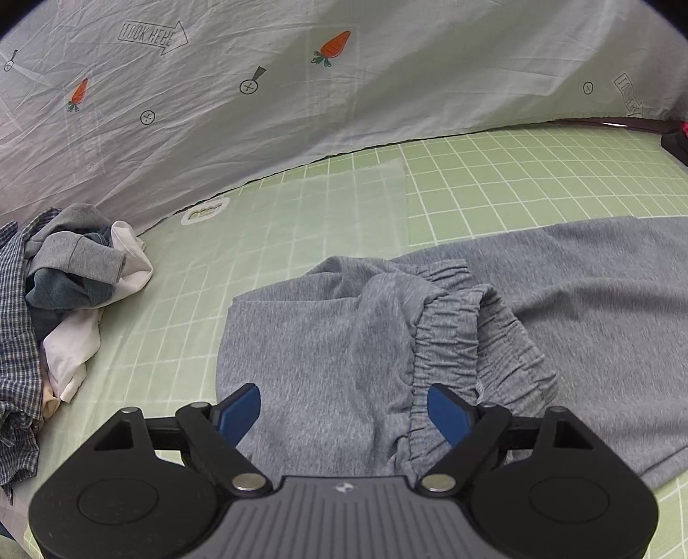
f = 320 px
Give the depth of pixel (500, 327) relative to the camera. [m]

0.188 m

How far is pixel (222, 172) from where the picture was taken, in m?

0.503 m

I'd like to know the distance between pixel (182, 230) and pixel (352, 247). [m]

0.320 m

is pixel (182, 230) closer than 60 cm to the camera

Yes

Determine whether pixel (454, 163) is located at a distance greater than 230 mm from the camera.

Yes

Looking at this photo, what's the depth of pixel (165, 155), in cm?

45.5 cm

